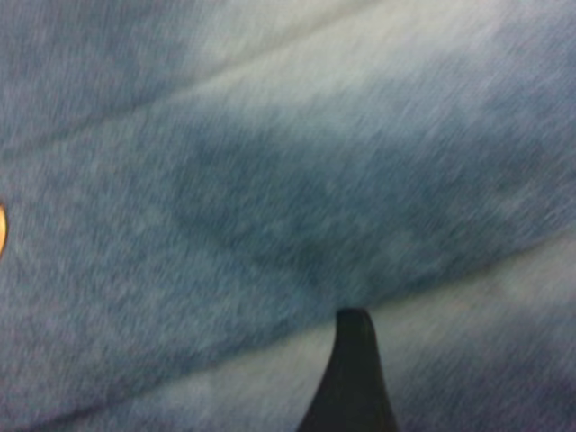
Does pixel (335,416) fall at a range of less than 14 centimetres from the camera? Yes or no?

Yes.

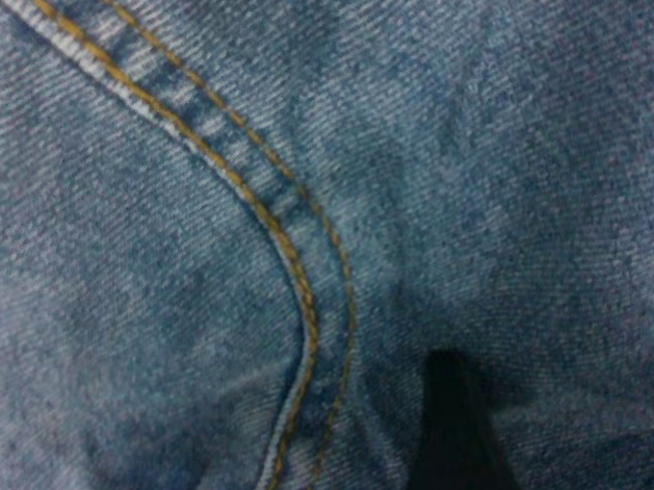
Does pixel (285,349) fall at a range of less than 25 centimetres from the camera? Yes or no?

Yes.

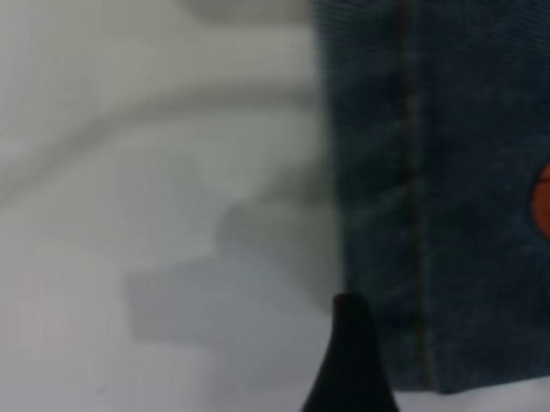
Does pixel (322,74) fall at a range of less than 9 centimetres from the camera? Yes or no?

No.

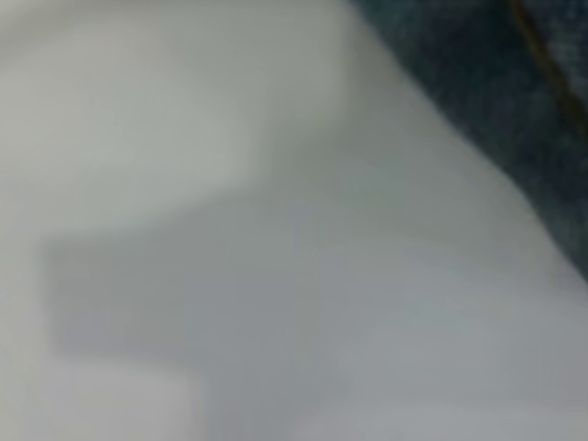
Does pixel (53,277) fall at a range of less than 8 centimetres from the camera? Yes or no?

No.

